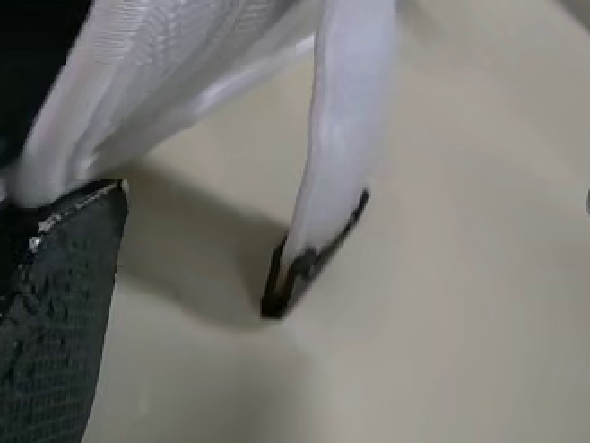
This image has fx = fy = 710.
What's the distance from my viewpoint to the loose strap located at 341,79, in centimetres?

8.9 cm from the camera.

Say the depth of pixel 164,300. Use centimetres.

Close to 10.5 cm.

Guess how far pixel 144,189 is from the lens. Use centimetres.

Around 11.0 cm.

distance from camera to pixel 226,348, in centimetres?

10.9 cm.

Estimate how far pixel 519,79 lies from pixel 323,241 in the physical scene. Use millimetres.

126 mm

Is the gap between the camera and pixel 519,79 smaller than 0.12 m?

No

